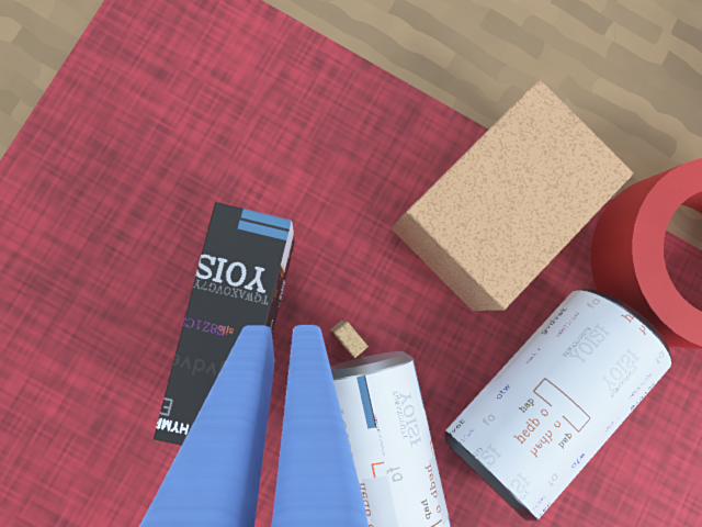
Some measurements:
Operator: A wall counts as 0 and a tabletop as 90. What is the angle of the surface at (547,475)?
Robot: 72 degrees.
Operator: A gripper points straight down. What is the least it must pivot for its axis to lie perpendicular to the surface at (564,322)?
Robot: 69 degrees.
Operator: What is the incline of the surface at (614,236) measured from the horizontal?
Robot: 90 degrees.
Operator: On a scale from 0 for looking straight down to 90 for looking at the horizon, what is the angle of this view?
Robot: 7 degrees.
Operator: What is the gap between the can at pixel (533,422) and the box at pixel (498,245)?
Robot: 29 mm.
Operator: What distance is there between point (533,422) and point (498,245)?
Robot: 94 mm.
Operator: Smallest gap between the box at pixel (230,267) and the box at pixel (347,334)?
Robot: 34 mm.
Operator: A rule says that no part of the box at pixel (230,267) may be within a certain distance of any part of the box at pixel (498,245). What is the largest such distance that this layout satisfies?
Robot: 61 mm.
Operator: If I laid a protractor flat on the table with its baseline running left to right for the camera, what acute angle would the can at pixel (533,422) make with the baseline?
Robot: 46 degrees.
